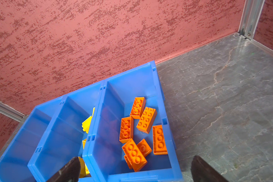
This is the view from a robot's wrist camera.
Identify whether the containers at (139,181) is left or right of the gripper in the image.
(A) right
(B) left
A
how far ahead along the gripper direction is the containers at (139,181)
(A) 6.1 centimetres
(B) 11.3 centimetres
A
